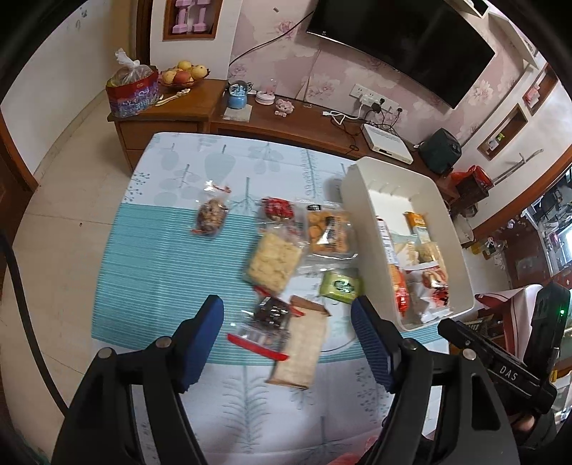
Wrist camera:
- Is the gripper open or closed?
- It is open.
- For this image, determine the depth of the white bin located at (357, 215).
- Depth: 35.7 centimeters.
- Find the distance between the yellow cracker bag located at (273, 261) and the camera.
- Roughly 30.0 centimeters from the viewpoint.
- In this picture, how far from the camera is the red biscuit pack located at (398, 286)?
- I'd say 28.3 centimeters.
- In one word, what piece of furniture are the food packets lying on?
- Table
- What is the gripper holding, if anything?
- The gripper isn't holding anything.
